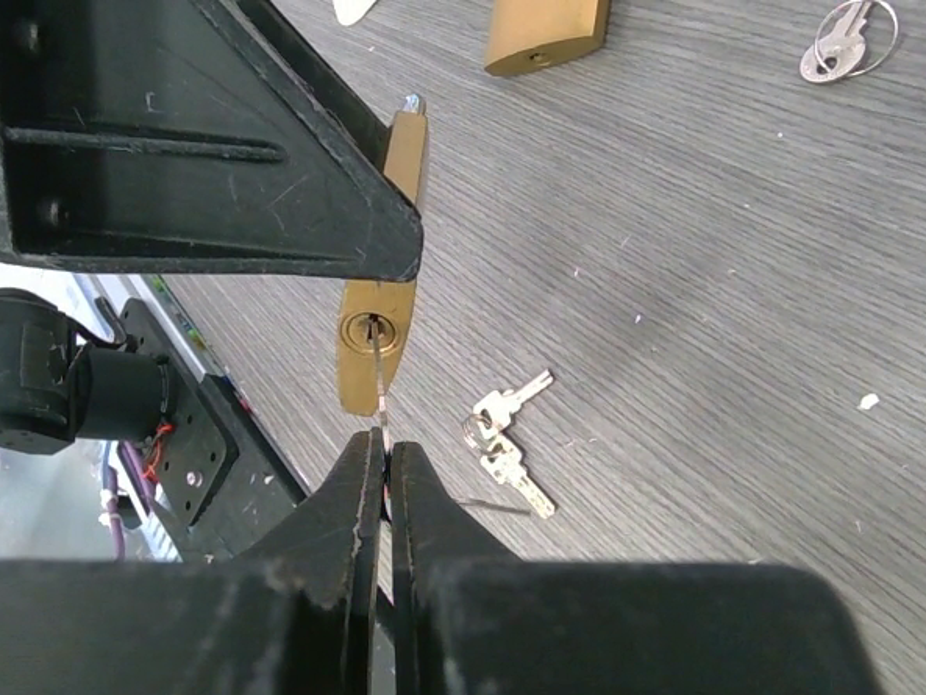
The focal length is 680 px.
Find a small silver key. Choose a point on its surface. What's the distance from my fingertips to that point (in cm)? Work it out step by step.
Where the fingertips would meet: pixel (386, 454), depth ~ 14.9 cm
Small silver key: pixel (505, 459), depth ~ 28.7 cm
Ahead = object depth - fingertip depth = 28.7 - 14.9 = 13.8 cm
Right of the fingertips ~ 4.7 cm
Down from the fingertips ~ 1.8 cm
Total distance = sqrt(ahead**2 + right**2 + down**2) = sqrt(13.8**2 + 4.7**2 + 1.8**2) = 14.7 cm
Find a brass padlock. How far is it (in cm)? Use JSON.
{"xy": [545, 32], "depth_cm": 28.7}
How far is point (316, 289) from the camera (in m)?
0.395
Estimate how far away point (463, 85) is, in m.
0.337
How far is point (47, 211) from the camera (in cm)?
12.6
